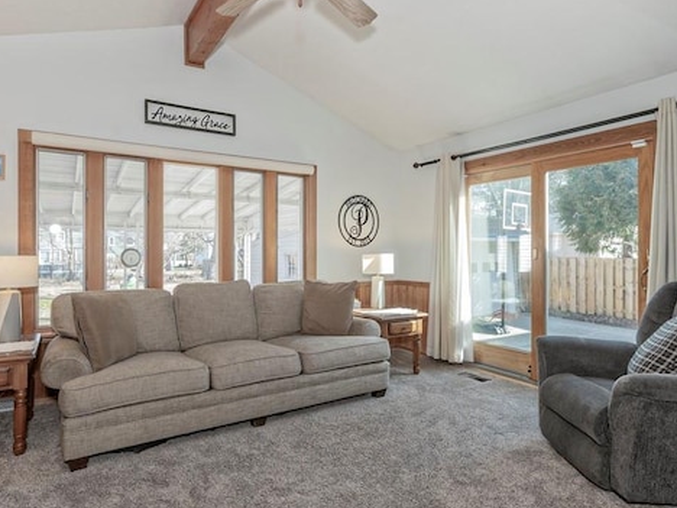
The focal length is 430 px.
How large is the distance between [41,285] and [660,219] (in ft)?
15.2

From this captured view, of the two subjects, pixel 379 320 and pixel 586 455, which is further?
pixel 379 320

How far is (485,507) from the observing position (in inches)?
83.2

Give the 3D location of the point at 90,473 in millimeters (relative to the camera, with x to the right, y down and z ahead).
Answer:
(-1333, 1179, 2221)

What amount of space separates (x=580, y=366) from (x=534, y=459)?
2.23ft

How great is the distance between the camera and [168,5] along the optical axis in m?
3.30

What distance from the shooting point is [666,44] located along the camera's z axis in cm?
305

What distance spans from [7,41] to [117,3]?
0.89 metres

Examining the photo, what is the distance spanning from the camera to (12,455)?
237 cm

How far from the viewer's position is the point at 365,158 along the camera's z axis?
17.2 feet

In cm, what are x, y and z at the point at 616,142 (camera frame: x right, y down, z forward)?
(216, -88, 362)

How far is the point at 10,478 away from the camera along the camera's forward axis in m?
2.13

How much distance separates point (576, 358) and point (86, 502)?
2.90 metres

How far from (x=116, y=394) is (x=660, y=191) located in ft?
12.5

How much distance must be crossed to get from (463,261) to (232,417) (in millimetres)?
2928

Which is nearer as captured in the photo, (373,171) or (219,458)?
(219,458)

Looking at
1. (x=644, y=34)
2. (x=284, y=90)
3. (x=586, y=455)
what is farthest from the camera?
(x=284, y=90)

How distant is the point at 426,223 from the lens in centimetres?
520

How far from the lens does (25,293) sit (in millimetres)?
3156

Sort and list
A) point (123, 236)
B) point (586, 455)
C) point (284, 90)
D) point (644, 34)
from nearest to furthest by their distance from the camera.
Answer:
point (586, 455)
point (644, 34)
point (123, 236)
point (284, 90)

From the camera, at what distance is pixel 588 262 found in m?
3.90

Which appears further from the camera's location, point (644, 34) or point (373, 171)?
point (373, 171)

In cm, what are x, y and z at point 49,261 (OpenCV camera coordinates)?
(-236, 6, 331)
